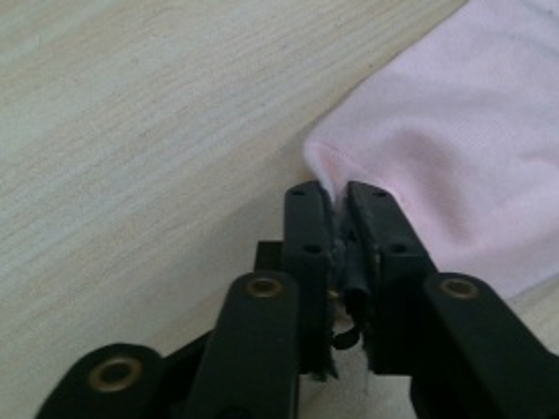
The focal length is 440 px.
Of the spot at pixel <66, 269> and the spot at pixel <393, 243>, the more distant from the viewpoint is the spot at pixel <66, 269>.
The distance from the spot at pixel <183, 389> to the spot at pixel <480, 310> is 4.5 cm.
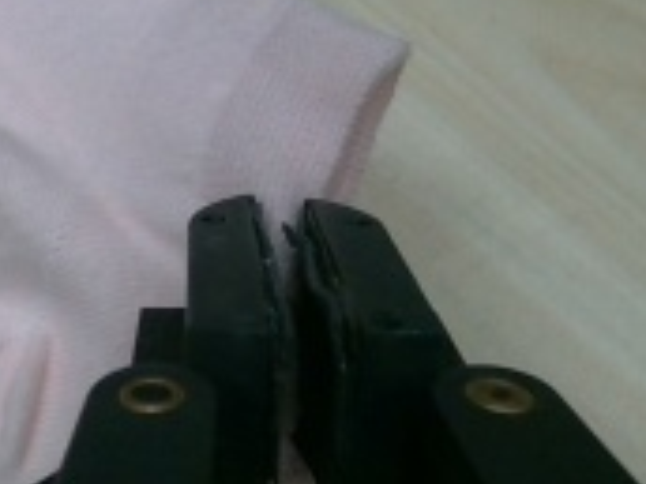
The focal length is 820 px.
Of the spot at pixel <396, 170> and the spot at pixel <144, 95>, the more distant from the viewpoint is the spot at pixel <396, 170>.
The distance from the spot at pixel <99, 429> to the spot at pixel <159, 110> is 4.6 cm.
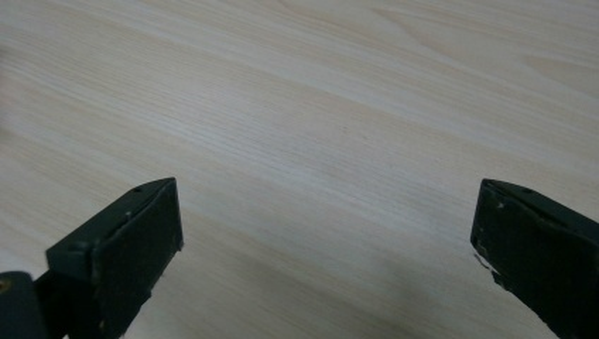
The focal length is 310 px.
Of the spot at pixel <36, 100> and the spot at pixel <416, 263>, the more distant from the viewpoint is the spot at pixel <36, 100>.
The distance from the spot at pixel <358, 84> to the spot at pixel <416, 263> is 9.5 cm.
